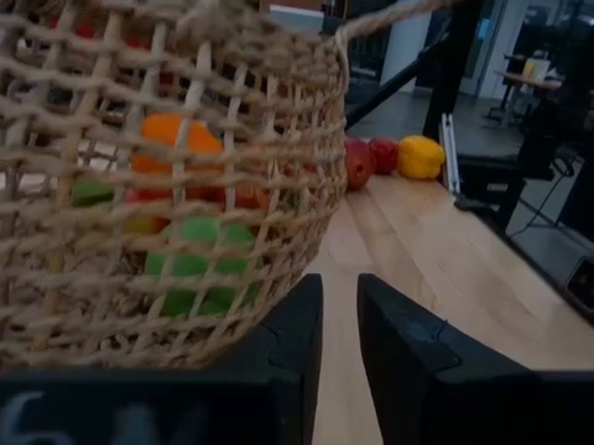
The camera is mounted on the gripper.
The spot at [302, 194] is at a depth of 5.2 inches.
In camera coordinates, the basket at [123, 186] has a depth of 4.0 inches.
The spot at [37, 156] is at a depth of 3.8 inches.
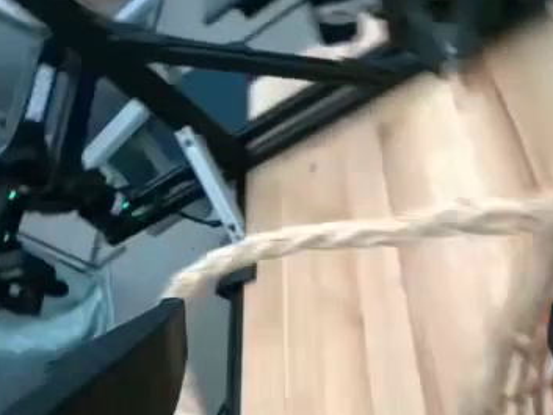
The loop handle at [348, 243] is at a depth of 7.0 inches.
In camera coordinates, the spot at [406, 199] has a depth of 19.5 inches.
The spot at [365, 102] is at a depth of 23.9 inches.
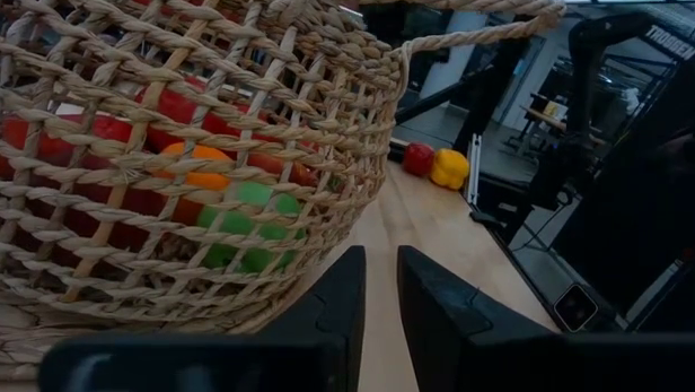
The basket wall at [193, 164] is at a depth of 7.3 inches.
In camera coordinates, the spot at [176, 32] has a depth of 7.4 inches.
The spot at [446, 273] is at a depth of 3.4 inches.
